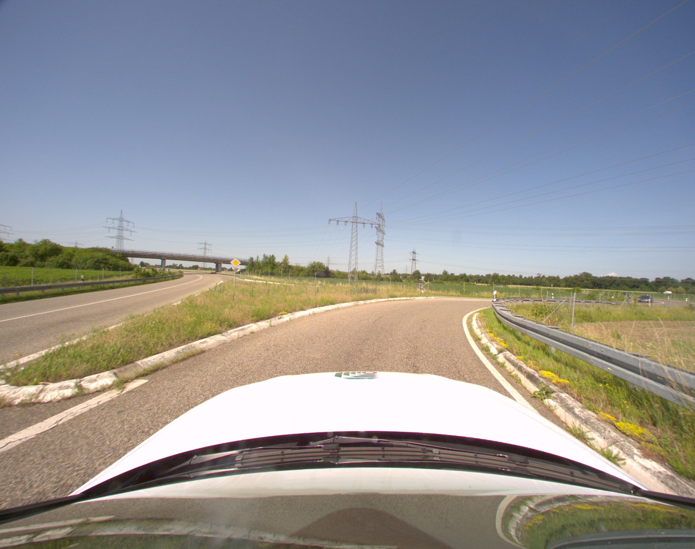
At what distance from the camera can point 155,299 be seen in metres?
15.3

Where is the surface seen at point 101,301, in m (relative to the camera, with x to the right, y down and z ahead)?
(-14.30, 1.59, 14.84)

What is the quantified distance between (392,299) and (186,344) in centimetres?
1457

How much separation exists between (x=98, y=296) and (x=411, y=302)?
21967 millimetres

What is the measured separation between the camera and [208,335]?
561cm

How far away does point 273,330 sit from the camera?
674 cm

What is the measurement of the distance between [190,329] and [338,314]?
5.43 metres

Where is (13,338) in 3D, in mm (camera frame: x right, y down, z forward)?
(-8100, 1539, 6211)

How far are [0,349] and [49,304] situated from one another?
12.2m

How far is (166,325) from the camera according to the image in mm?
5818

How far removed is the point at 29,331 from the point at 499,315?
13265 millimetres

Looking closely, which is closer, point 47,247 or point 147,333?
point 147,333

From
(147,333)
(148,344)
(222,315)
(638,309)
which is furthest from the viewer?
(638,309)

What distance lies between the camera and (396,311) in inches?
478

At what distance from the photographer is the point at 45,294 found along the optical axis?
56.6ft

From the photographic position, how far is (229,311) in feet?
23.9

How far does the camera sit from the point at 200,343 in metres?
5.11

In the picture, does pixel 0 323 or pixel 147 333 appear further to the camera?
pixel 0 323

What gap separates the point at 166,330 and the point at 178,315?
1.39 meters

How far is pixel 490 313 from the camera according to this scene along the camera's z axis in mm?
11388

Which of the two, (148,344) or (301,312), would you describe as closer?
(148,344)

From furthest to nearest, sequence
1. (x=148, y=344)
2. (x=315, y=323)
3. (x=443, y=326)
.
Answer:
(x=443, y=326)
(x=315, y=323)
(x=148, y=344)

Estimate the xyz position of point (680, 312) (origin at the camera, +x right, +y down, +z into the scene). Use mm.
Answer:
(35884, 4326, 28469)
